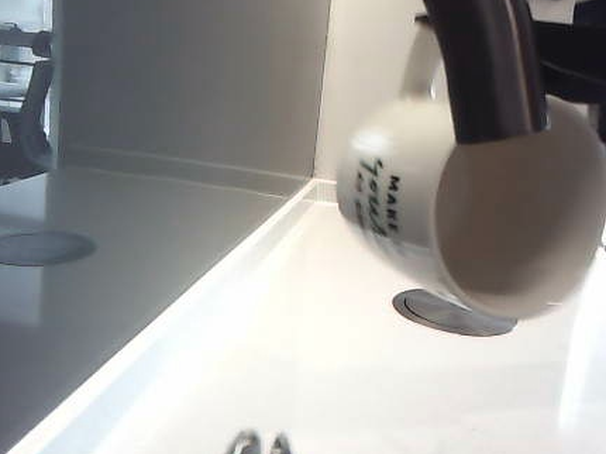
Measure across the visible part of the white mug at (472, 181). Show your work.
Real size ≈ 11.0 cm
Edges: (367, 123), (595, 250)
Size in pixels = √((595 - 367)² + (250 - 123)²) = 261 px
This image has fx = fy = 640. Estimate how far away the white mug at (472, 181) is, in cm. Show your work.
Depth = focal length × real size / size in pixels = 640 × 11.0 / 261 = 27.0 cm
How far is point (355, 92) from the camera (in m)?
1.350
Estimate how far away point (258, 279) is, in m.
0.931
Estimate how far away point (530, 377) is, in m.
0.700
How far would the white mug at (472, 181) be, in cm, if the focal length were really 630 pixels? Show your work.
Depth = focal length × real size / size in pixels = 630 × 11.0 / 261 = 26.6 cm
